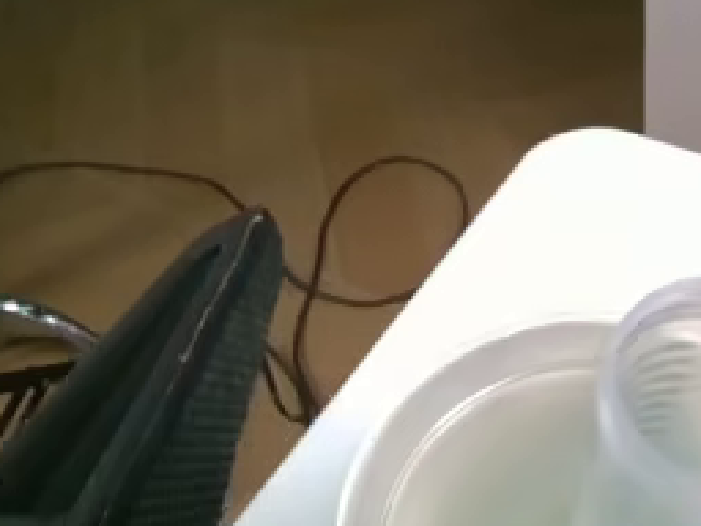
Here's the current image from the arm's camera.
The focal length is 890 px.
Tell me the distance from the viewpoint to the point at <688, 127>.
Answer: 41.7 in.
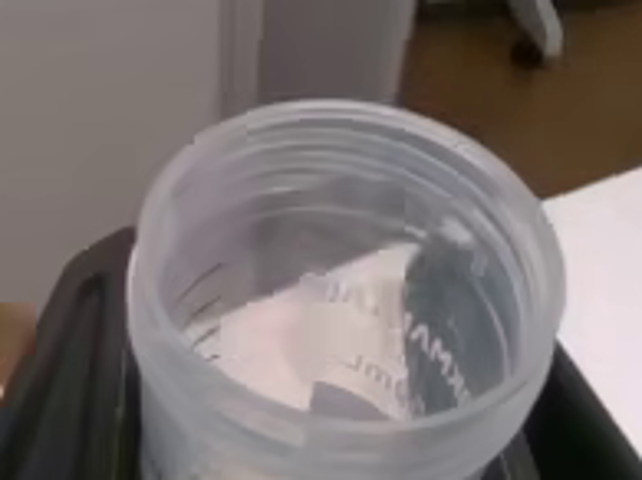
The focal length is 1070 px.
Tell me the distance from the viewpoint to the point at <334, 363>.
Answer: 4.4 in.
